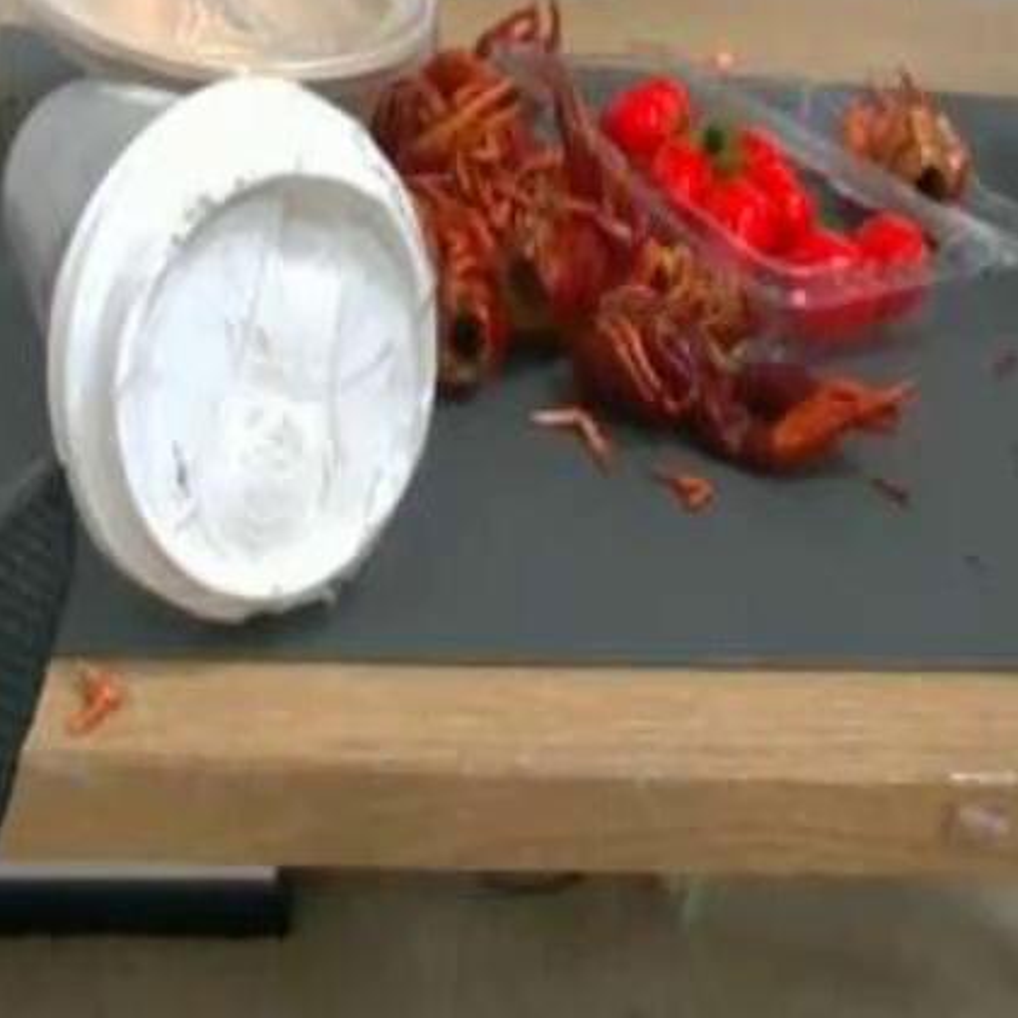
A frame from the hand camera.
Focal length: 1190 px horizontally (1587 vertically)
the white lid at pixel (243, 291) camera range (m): 0.277
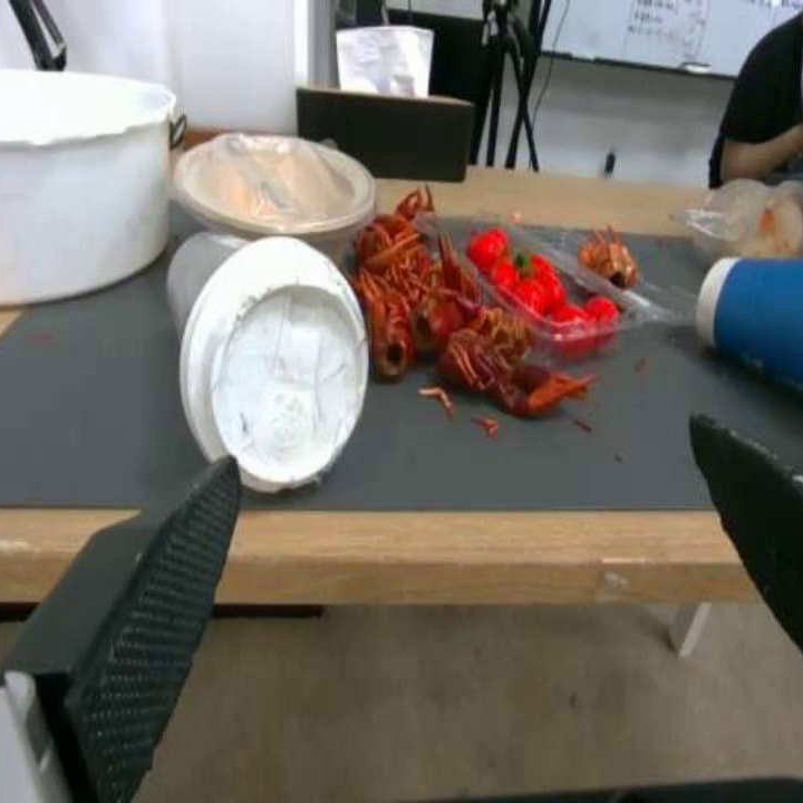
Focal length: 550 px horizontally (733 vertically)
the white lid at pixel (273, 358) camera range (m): 0.271
